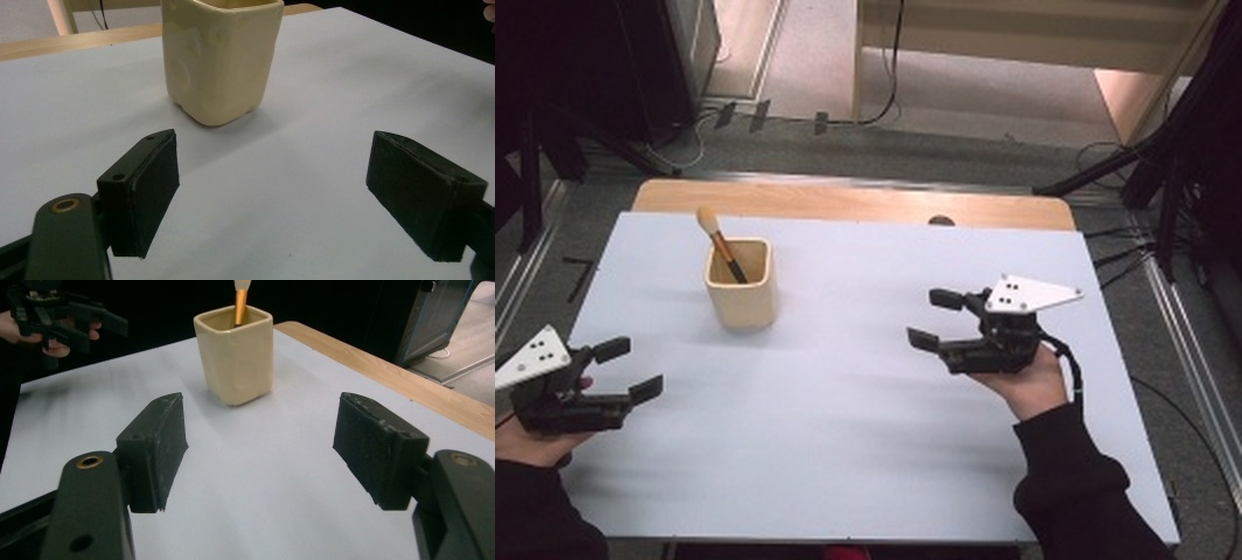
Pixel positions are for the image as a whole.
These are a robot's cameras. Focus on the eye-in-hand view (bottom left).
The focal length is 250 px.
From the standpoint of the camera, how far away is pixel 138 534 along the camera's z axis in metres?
0.225

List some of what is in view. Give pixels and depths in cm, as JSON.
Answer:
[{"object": "cup", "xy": [236, 356], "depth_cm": 30.4}, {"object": "brush handle", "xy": [240, 303], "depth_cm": 34.3}]

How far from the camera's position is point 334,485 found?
0.813 feet

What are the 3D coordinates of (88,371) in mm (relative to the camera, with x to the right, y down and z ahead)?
(-299, -91, 475)

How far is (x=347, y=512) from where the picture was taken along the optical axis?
0.225 metres

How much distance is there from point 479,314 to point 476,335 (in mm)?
557

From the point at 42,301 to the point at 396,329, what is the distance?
1.532m

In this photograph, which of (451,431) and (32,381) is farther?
(32,381)

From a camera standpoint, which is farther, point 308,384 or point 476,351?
point 476,351

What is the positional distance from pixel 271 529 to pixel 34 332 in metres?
0.344

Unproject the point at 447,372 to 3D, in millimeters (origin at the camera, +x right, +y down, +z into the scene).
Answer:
(1288, -302, 1615)

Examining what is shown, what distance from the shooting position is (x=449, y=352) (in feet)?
5.920

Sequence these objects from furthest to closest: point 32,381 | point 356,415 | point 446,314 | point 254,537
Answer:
point 446,314 > point 32,381 > point 254,537 > point 356,415

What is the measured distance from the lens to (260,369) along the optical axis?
1.099 ft

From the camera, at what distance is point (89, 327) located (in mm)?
382

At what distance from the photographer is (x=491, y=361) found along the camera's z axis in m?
1.687

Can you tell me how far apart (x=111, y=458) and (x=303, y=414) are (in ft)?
0.944

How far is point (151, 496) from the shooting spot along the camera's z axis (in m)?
0.077
